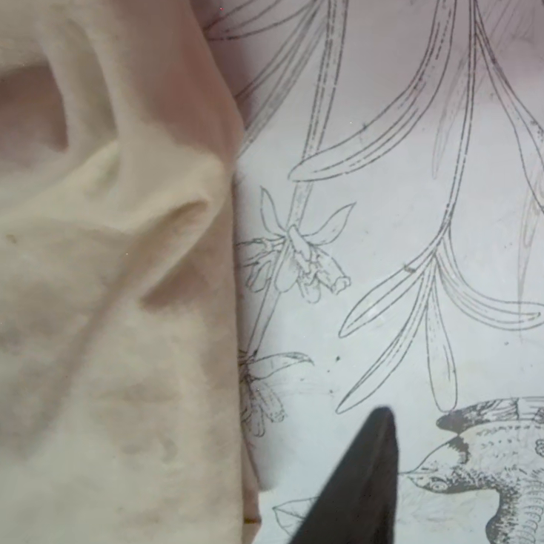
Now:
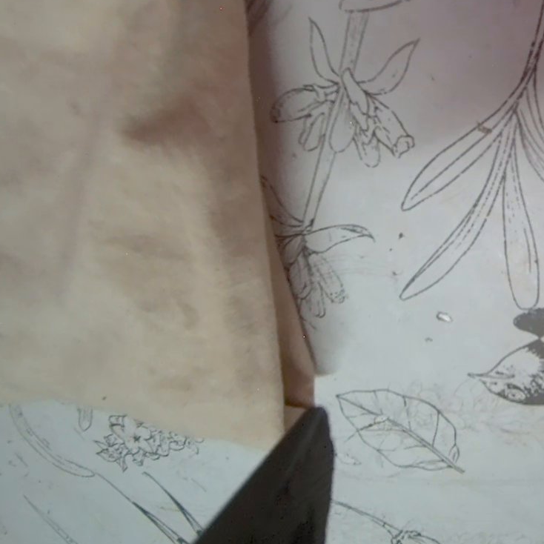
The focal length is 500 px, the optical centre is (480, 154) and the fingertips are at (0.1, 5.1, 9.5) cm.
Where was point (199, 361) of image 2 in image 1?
[171, 492]
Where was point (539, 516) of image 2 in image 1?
out of view
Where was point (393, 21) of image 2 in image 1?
[334, 188]
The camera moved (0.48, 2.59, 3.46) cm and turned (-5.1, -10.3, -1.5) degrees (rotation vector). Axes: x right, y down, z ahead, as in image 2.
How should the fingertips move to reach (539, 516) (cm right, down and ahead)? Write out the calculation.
Same point in image 1: out of view, so can't triangulate
Estimated depth ≈ 17.9 cm
Right of the camera ≈ 2.1 cm
Down from the camera ≈ 12.1 cm
From the fingertips = (right, down, depth) − fingertips = (2.1, 12.1, 17.9) − (0.1, 5.1, 9.5) = (2.0, 7.0, 8.4) cm
Between the fingers? no
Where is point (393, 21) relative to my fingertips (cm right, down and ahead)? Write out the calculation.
Same point in image 1: (334, 188)
Lens distortion: small, but non-square pixels can throw off triangulation
Estimated depth ≈ 12.4 cm
Right of the camera ≈ -2.1 cm
Down from the camera ≈ -3.1 cm
From the fingertips = (right, down, depth) − fingertips = (-2.1, -3.1, 12.4) − (0.1, 5.1, 9.5) = (-2.2, -8.2, 2.9) cm
Between the fingers? no
